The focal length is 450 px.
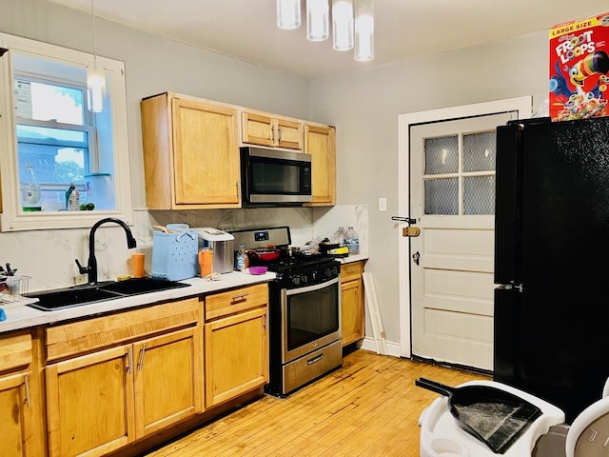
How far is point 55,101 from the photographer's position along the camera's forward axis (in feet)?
9.30

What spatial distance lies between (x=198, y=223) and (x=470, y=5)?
7.52 feet

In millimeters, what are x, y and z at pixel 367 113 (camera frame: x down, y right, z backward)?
(-1021, 563, -4012)

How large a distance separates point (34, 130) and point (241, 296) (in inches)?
63.1

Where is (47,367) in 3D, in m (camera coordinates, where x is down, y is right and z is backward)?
(0.63, -1.16, -2.02)

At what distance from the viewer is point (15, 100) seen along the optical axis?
2590mm

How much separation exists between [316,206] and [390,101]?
113cm

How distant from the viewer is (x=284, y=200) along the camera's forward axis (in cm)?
357

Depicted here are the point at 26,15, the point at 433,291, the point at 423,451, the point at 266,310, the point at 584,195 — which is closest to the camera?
the point at 423,451

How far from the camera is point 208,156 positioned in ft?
9.95

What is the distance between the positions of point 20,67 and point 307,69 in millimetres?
2222

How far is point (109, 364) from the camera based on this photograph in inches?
88.4

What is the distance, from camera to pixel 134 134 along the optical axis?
2.96 meters

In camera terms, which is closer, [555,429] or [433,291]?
[555,429]

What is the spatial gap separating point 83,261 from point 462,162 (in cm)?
277

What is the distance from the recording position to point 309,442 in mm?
2572

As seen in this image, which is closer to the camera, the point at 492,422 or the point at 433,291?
the point at 492,422

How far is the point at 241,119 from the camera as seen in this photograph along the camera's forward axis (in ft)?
10.6

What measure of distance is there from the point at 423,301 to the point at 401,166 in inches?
45.2

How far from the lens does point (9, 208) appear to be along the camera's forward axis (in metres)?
2.41

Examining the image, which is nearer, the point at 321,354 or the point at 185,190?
the point at 185,190

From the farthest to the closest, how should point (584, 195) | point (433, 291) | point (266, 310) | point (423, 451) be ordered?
point (433, 291), point (266, 310), point (584, 195), point (423, 451)

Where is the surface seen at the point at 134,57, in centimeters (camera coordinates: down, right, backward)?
(-112, -112, -296)
